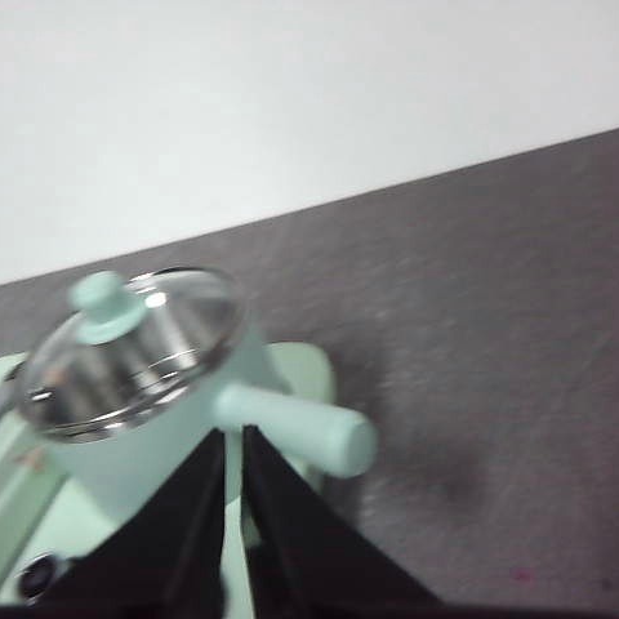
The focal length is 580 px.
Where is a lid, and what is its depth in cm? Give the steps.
Position in the image: (138, 341)
Edge pixels: (32, 422), (209, 269)
Apparent span = √((209 - 32)² + (422 - 269)²) = 234 px
Actual span ≈ 14.3 cm
Depth = focal length × actual span / apparent span = 580 × 14.3 / 234 = 35.4 cm
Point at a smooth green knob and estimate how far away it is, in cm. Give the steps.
Position in the image: (112, 310)
Edge pixels: (85, 279), (119, 335)
Apparent span = √((119 - 85)² + (335 - 279)²) = 66 px
Actual span ≈ 3.9 cm
Depth = focal length × actual span / apparent span = 580 × 3.9 / 66 = 34.3 cm
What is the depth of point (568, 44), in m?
0.589
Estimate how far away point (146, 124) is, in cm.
78.6
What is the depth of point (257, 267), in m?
0.693
